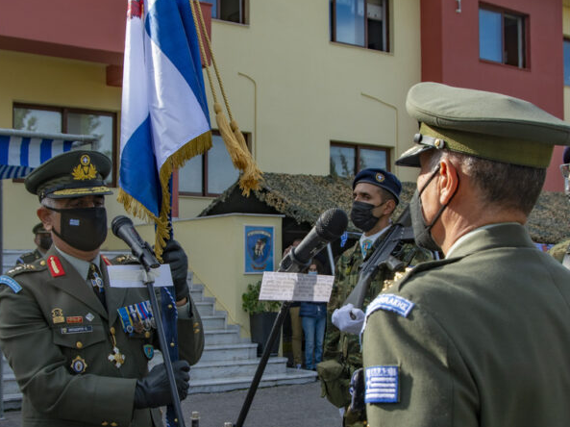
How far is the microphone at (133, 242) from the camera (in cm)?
269.5
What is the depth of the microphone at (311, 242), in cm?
266.4
